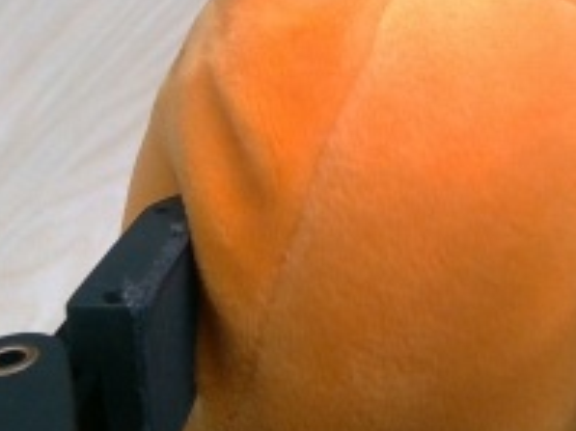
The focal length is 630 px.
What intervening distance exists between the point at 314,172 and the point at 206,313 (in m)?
0.02

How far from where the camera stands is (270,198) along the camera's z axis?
76mm

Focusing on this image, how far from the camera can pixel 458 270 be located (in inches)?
2.87

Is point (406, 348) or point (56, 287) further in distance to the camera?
point (56, 287)

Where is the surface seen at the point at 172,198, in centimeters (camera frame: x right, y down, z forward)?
(-1.7, -0.3, 9.4)

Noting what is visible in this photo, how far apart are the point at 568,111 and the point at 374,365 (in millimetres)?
39

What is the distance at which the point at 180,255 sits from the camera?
0.260ft

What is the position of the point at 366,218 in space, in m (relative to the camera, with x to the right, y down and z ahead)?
(0.009, 0.000, 0.073)

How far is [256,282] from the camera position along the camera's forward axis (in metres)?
0.08

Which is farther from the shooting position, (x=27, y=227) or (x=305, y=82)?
(x=27, y=227)

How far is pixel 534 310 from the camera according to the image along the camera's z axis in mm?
74

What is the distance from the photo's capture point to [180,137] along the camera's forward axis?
3.39 inches

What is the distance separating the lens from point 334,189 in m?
0.07

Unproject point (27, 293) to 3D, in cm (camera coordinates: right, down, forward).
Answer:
(-8.8, 2.6, 22.4)

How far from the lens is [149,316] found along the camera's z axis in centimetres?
6.9

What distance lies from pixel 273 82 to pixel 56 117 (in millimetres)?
235

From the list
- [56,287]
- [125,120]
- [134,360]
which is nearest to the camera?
[134,360]

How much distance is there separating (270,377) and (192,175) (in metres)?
0.03

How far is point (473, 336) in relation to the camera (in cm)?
7.4

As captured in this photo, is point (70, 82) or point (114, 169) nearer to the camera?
point (114, 169)

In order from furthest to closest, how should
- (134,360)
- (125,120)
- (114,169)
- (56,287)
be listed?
(125,120) → (114,169) → (56,287) → (134,360)

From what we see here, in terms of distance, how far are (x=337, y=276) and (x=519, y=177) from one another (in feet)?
0.08

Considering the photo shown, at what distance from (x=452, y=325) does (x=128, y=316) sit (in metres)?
0.04
